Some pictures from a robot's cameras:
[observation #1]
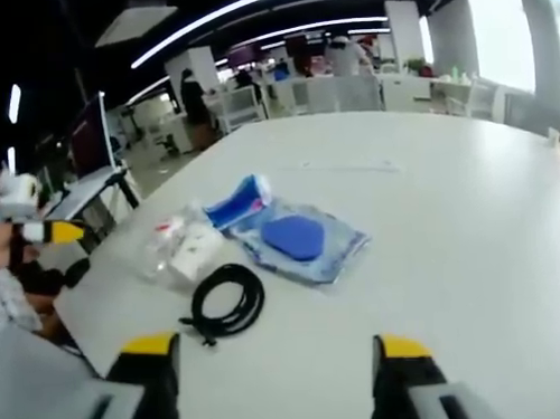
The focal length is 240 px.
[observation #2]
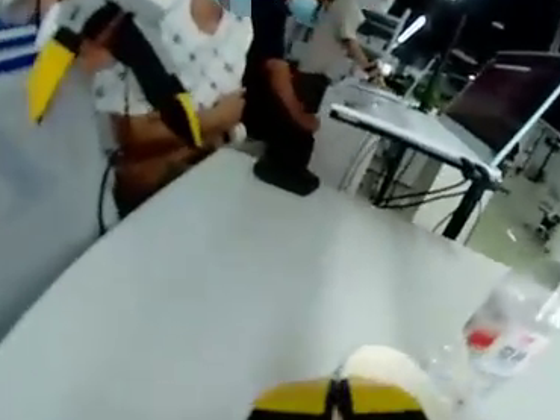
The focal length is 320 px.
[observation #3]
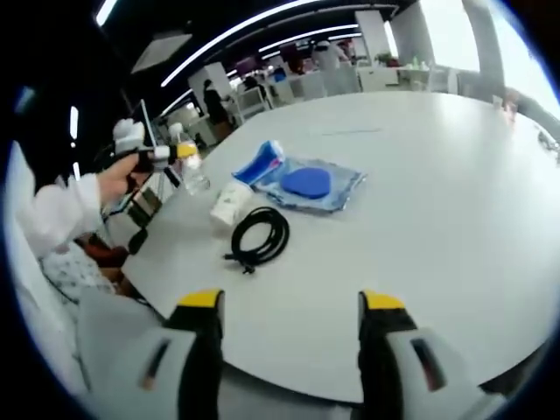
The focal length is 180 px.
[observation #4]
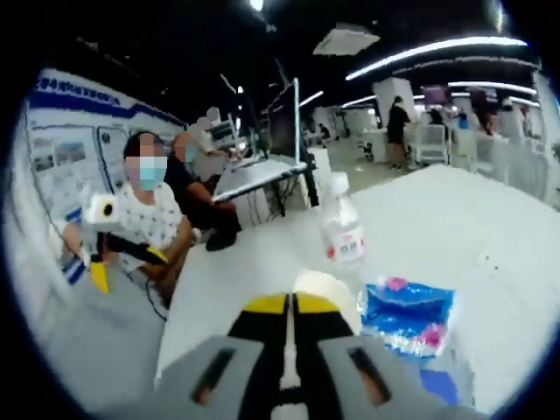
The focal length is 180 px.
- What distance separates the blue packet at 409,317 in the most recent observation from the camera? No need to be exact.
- 15 centimeters
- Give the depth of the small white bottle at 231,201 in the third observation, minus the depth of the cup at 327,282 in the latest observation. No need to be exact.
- 17 centimeters
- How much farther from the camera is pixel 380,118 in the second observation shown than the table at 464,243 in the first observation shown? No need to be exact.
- 13 centimeters
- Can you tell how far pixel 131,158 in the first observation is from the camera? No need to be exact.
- 455 centimeters
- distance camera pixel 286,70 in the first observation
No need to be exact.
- 490 centimeters
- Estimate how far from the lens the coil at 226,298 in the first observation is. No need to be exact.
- 29 centimeters
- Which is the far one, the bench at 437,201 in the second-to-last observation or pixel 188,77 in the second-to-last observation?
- Pixel 188,77 in the second-to-last observation
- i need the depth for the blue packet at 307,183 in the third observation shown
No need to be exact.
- 34 centimeters
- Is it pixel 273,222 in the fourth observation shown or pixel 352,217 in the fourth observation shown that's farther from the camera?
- Pixel 273,222 in the fourth observation shown
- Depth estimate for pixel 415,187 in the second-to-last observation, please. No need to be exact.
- 26 centimeters
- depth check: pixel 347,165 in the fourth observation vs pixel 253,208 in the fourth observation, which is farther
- Pixel 347,165 in the fourth observation
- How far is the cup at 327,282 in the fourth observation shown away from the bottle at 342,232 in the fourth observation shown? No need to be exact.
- 9 centimeters
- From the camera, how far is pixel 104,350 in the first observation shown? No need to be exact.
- 24 centimeters
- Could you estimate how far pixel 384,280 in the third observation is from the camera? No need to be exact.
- 18 centimeters
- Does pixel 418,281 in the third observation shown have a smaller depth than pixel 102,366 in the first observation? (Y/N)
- Y
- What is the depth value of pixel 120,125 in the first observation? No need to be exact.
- 447 centimeters
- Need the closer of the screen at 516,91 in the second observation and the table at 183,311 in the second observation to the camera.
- The table
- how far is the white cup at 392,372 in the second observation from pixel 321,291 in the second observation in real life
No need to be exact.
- 16 centimeters
